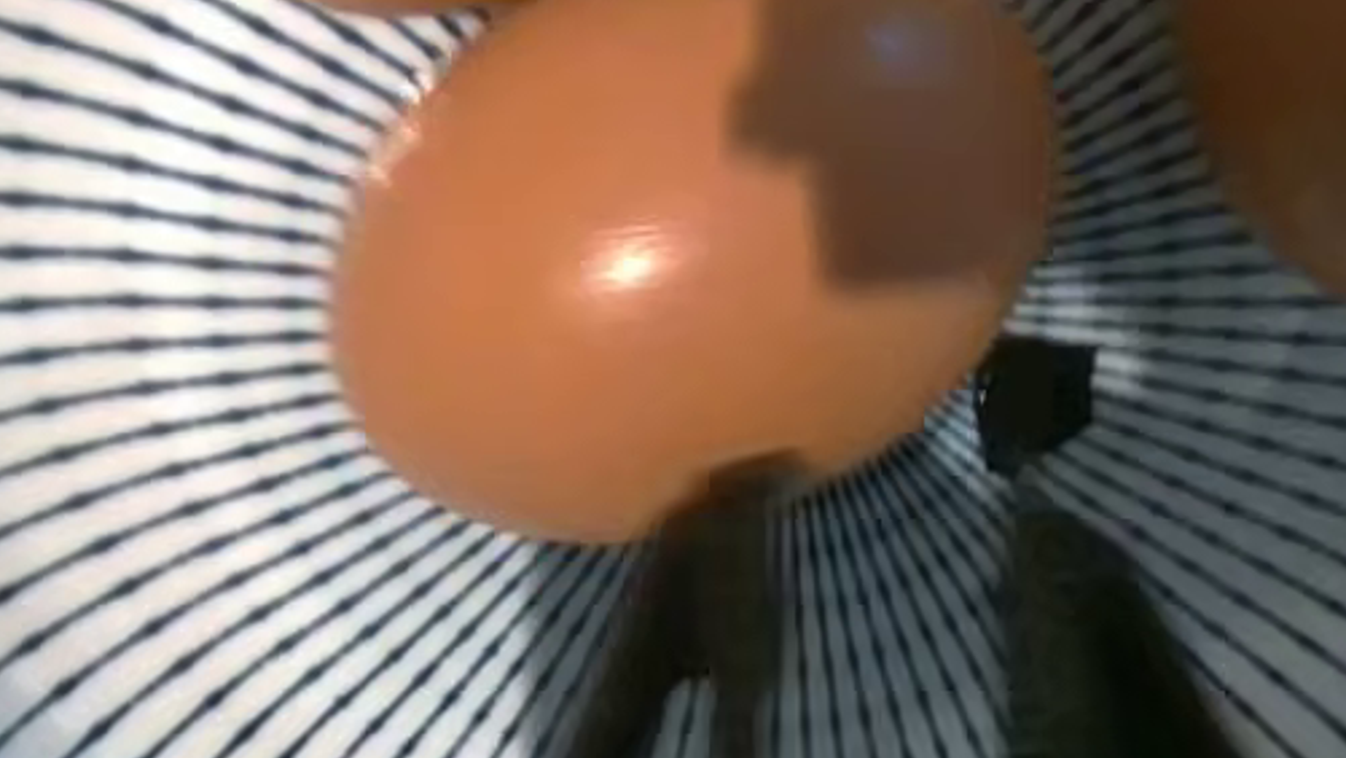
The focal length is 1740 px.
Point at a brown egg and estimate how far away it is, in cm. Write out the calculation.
Pixel: (702, 205)
Edge pixels: (332, 339), (1052, 105)
Size in pixels = sqrt((1052 - 332)**2 + (339 - 105)**2) = 757 px
Real size ~ 5.3 cm
Distance from the camera = focal length * real size / size in pixels = 1740 * 5.3 / 757 = 12.2 cm
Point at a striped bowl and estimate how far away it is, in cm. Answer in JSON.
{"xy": [178, 676], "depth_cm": 16.9}
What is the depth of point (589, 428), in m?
0.119
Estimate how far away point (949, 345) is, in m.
0.124
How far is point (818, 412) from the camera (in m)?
0.122
